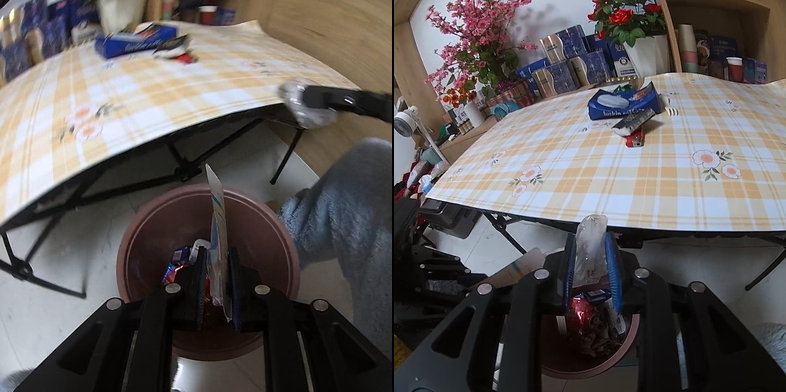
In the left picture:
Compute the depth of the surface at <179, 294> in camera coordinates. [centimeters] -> 7.3 cm
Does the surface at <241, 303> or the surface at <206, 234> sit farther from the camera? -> the surface at <206, 234>
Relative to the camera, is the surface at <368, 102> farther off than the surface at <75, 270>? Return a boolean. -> false
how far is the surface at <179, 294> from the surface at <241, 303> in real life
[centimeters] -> 2.6 cm
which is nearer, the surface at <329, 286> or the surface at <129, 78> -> the surface at <129, 78>
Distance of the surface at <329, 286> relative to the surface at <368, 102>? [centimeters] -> 72.4 cm
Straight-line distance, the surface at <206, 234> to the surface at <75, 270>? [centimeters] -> 46.5 cm
